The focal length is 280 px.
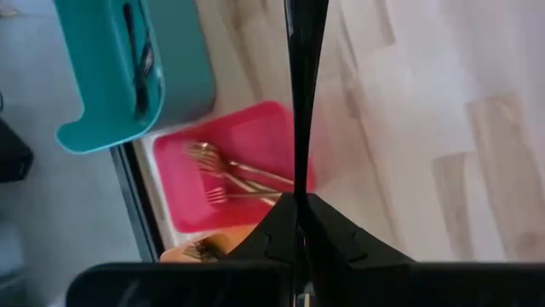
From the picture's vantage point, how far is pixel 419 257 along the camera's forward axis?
0.309 metres

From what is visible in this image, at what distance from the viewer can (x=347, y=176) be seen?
32.7 cm

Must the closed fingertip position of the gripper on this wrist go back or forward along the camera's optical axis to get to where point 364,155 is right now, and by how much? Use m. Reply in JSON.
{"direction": "forward", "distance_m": 0.207}

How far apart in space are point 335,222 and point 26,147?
258.8 cm

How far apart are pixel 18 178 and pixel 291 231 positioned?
8.721 feet

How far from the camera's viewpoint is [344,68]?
1.023 ft

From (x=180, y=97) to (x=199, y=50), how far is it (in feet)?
0.289

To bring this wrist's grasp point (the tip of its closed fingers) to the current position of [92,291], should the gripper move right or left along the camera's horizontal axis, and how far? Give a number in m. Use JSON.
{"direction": "left", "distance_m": 0.034}

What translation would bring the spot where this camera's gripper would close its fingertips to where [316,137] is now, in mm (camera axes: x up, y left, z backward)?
(41, -40, -225)

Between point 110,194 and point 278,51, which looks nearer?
point 278,51

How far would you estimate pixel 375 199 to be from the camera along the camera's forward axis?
319 millimetres

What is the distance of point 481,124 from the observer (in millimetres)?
272

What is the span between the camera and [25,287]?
2245 millimetres

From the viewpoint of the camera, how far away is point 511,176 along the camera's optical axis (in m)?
0.268

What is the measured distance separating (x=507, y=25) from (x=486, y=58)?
1.24 inches

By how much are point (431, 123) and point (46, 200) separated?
2.514 metres

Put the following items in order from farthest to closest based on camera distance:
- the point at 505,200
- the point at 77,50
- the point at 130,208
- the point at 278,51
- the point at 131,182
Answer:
the point at 130,208 → the point at 131,182 → the point at 77,50 → the point at 278,51 → the point at 505,200

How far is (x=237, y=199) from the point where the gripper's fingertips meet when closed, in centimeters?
28.4

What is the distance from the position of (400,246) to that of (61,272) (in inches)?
101.09

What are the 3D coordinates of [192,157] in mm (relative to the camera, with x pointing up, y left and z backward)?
(-2, 115, -388)

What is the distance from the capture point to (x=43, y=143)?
1.898 metres

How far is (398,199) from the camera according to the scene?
31.0 centimetres

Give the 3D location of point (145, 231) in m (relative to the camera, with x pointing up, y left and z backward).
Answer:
(-0.120, 0.208, -0.439)

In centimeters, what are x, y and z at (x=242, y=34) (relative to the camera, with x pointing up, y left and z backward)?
(15.5, 4.2, -35.1)

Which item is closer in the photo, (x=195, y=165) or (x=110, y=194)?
(x=195, y=165)

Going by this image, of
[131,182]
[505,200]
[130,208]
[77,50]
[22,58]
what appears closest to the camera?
[505,200]

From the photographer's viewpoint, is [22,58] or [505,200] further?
[22,58]
